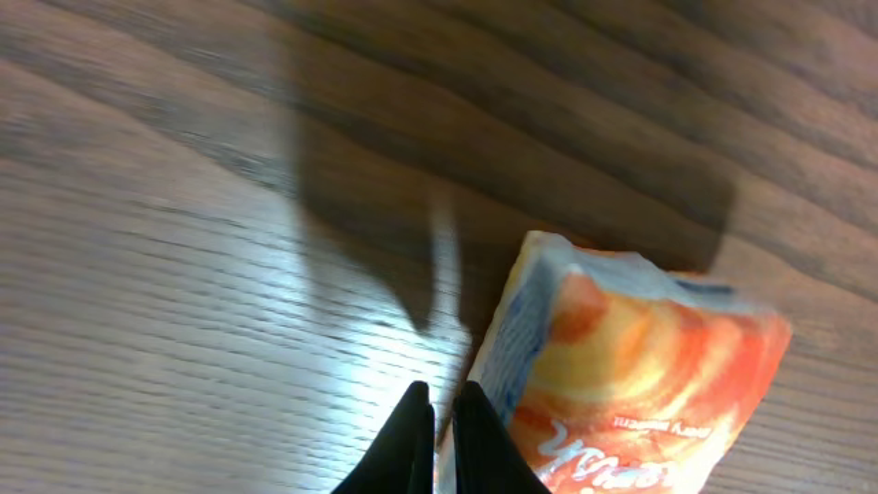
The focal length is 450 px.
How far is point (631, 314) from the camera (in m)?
0.085
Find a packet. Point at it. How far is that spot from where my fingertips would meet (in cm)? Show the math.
Where the fingertips would meet: pixel (438, 405), depth ≈ 9.5 cm
Packet: pixel (626, 364), depth ≈ 8.6 cm
Forward = object depth − fingertip depth = 8.6 − 9.5 = -0.9 cm
Right of the fingertips ≈ 3.7 cm
Down from the fingertips ≈ -1.1 cm
Total distance = √(forward² + right² + down²) = √((-0.9)² + 3.7² + (-1.1)²) = 4.0 cm
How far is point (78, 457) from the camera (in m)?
0.116
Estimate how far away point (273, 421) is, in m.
0.116
